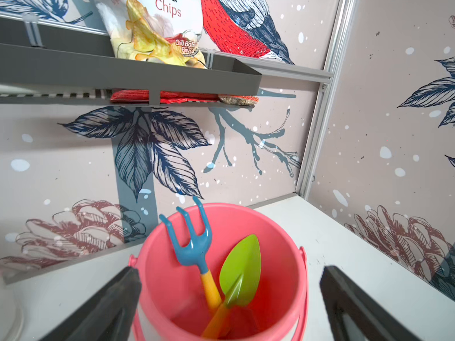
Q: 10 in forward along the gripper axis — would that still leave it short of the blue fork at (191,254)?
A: No.
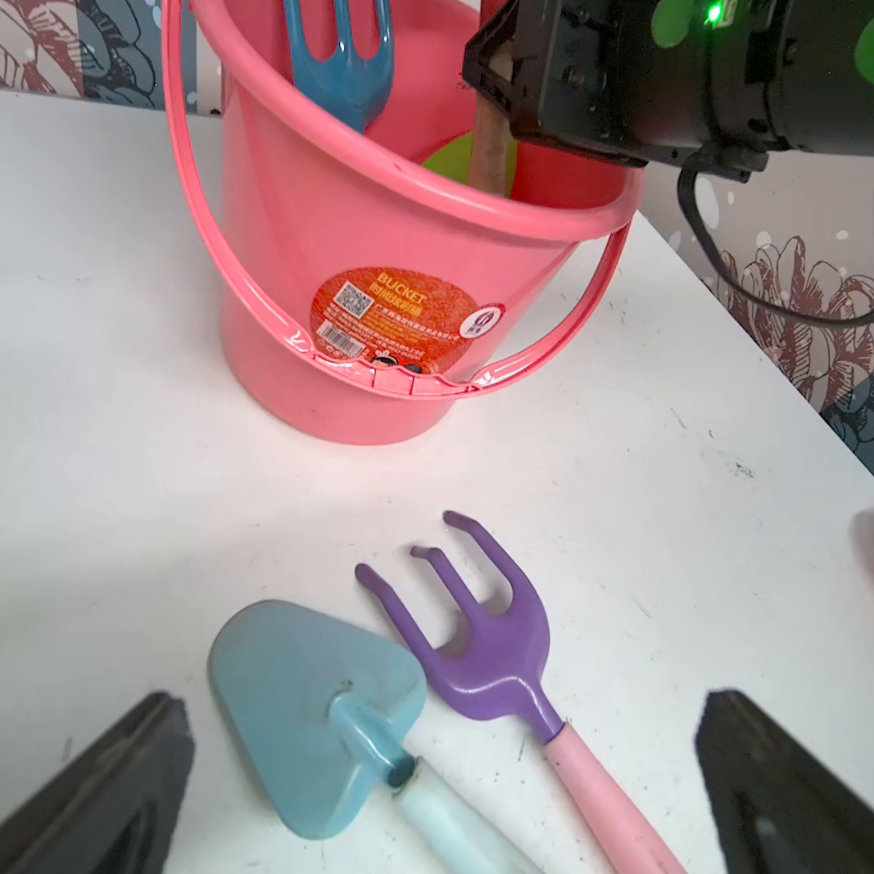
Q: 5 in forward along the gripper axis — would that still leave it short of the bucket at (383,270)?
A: Yes.
